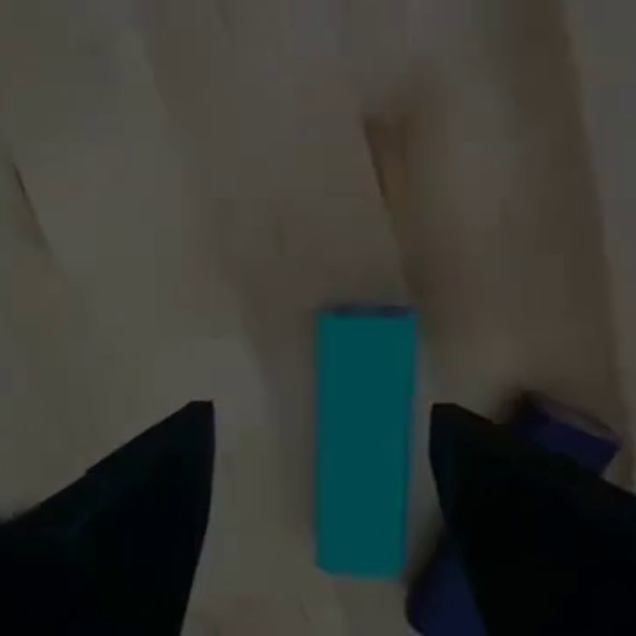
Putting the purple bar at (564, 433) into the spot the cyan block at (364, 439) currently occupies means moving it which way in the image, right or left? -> left
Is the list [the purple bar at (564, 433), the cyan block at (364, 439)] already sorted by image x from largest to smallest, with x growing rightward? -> yes
